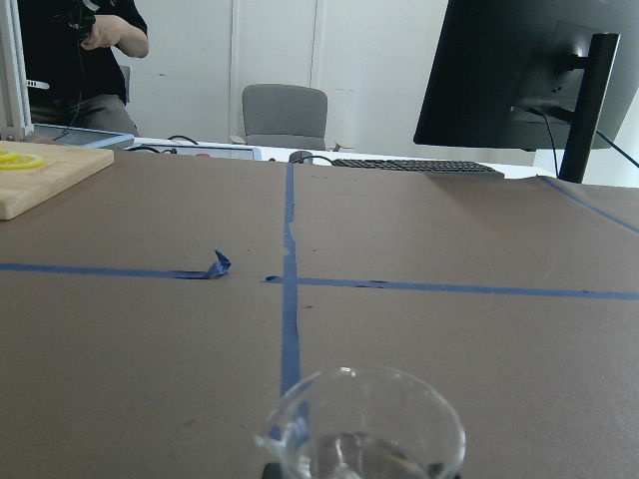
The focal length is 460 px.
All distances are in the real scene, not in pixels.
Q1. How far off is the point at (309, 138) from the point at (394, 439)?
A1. ~89.4 in

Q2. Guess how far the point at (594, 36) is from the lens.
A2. ~29.5 in

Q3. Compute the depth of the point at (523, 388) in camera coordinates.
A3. ~9.6 in

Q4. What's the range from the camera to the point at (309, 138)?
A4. ~93.8 in

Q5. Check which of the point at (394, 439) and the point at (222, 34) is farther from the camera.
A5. the point at (222, 34)

